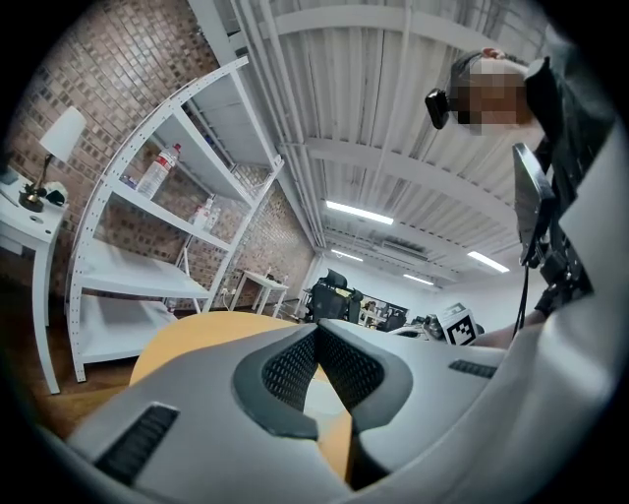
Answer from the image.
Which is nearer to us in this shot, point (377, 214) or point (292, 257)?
point (377, 214)
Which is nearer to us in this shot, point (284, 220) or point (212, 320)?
point (212, 320)
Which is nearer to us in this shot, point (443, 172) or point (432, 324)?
point (432, 324)
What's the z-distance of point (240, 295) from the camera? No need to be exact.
7 ft
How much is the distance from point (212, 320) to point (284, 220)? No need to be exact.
9 ft
